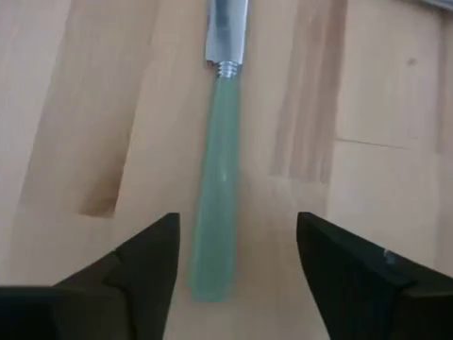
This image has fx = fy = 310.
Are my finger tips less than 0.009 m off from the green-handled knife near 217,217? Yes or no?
No
